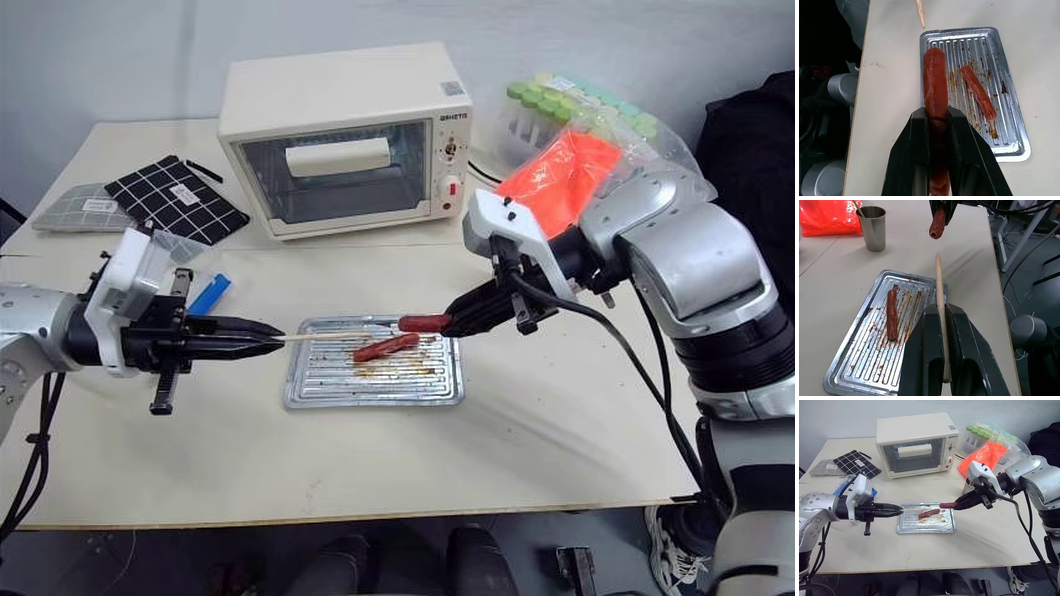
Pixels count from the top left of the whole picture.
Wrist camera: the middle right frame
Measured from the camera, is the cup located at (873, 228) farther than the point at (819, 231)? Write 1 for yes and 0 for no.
0

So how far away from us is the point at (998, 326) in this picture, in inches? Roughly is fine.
12 inches

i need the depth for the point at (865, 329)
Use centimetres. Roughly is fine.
26 centimetres

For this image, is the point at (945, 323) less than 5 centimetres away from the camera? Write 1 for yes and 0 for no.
0

